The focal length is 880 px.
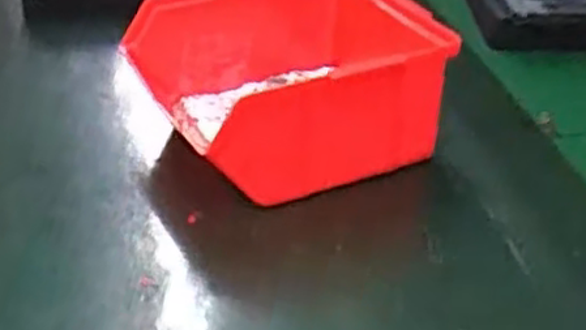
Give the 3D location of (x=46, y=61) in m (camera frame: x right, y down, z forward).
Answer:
(-0.160, -0.067, 0.566)

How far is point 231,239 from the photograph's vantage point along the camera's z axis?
39.2 centimetres

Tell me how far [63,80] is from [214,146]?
0.190 m

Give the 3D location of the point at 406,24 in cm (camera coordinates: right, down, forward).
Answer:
(5.8, -7.2, 45.4)

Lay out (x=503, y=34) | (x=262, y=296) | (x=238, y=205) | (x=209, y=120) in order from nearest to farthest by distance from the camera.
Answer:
(x=262, y=296) → (x=238, y=205) → (x=209, y=120) → (x=503, y=34)

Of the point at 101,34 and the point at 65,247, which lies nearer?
the point at 65,247

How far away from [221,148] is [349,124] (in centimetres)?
5.9

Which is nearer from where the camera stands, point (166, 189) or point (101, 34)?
point (166, 189)

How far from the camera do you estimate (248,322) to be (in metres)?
0.346

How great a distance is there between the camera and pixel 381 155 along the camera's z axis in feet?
1.384

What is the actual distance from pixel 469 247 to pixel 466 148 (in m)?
0.082

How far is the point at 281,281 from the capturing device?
1.213ft

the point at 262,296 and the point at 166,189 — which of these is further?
the point at 166,189

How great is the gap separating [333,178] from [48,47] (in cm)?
25.8

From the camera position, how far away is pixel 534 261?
0.386 m

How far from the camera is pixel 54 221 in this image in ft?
1.356

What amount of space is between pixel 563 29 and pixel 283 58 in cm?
19.8

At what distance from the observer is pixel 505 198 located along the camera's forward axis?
1.393ft

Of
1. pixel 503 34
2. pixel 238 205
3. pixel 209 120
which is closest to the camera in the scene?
pixel 238 205

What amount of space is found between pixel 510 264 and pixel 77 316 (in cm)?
18.4

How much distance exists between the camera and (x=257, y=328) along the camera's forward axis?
1.129ft

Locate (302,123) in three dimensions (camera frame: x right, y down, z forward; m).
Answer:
(0.004, -0.018, 0.381)

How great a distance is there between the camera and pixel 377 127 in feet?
1.328
